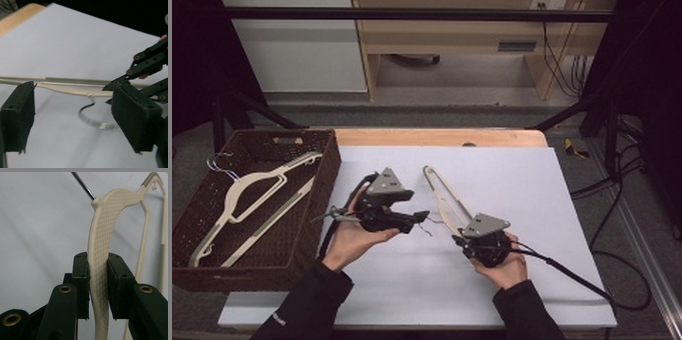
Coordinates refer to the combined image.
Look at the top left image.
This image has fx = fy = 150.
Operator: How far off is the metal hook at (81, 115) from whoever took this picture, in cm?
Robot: Around 27.5 cm.
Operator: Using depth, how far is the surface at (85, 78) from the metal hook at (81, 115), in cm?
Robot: Around 7.4 cm.
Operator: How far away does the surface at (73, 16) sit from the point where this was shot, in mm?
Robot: Around 484 mm.
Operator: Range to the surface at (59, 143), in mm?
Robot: Around 239 mm.
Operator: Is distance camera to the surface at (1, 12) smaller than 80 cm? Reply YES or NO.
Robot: NO.
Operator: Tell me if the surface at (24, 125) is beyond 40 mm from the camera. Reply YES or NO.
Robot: YES.
